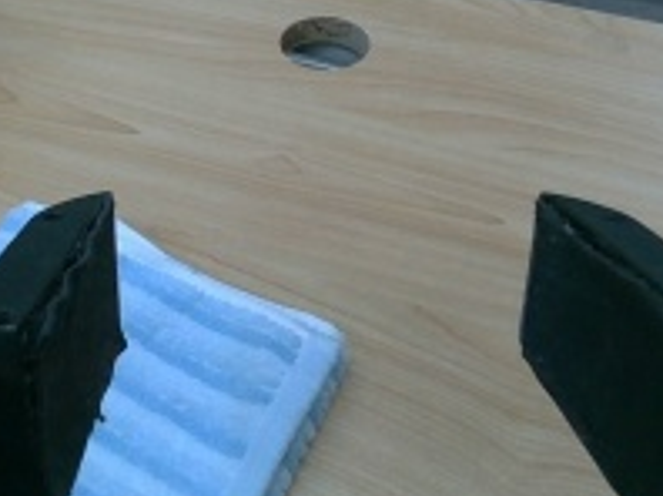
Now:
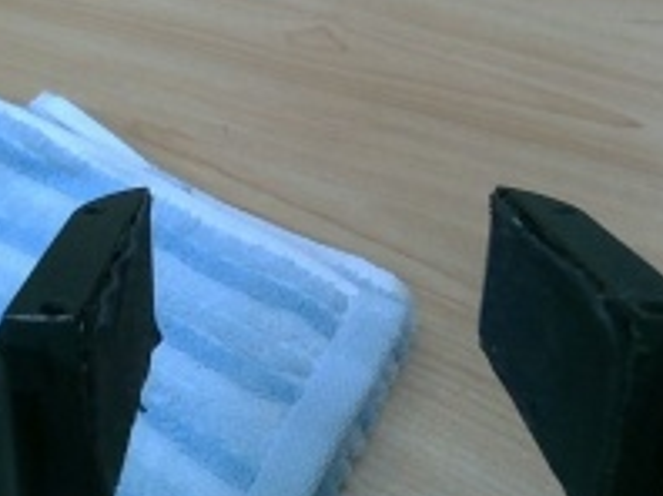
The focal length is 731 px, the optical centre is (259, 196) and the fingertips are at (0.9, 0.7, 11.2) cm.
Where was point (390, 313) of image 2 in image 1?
[330, 349]
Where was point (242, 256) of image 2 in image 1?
[233, 314]
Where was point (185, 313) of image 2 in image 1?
[194, 353]
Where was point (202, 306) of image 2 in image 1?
[206, 348]
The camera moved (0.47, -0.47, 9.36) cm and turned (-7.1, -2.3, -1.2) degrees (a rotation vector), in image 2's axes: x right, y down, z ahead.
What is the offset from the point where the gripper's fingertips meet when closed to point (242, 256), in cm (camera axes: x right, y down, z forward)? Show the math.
Same point in image 1: (233, 314)
Lens distortion: small
Without the rotation = (233, 314) rotated by (7.1, 2.3, 1.2) degrees = (261, 222)
Disparity in y = 222 − 256 = -34 px
Pixels from centre = 222 − 196 = 26 px
Depth = (focal length × move down − pixels from centre × move ahead) / disparity = (731 × (-0.47) − 26 × 9.36) / (-34) = (-343.57 − 243.36) / (-34) = -586.93 / (-34) = 17.3 cm
Right of the camera = (x − centre x) × depth / focal length = (242 − 259) × 17.3 / 731 = -0.4 cm
Down from the camera = (y − centre y) × depth / focal length = (256 − 196) × 17.3 / 731 = 1.4 cm
From the fingertips = (right, down, depth) − fingertips = (-0.4, 1.4, 17.3) − (0.9, 0.7, 11.2) = (-1.3, 0.7, 6.1) cm
Would closing now pinch that exact spot? no
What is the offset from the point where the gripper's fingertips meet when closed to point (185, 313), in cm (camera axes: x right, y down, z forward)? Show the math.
Same point in image 1: (194, 353)
Lens distortion: small
Without the rotation = (194, 353) rotated by (7.1, 2.3, 1.2) degrees = (222, 259)
Disparity in y = 259 − 313 = -54 px
Pixels from centre = 259 − 196 = 63 px
Depth = (focal length × move down − pixels from centre × move ahead) / disparity = (731 × (-0.47) − 63 × 9.36) / (-54) = (-343.57 − 589.68) / (-54) = -933.25 / (-54) = 17.3 cm
Right of the camera = (x − centre x) × depth / focal length = (185 − 259) × 17.3 / 731 = -1.8 cm
Down from the camera = (y − centre y) × depth / focal length = (313 − 196) × 17.3 / 731 = 2.8 cm
From the fingertips = (right, down, depth) − fingertips = (-1.8, 2.8, 17.3) − (0.9, 0.7, 11.2) = (-2.7, 2.1, 6.1) cm
Would closing now pinch that exact spot? no
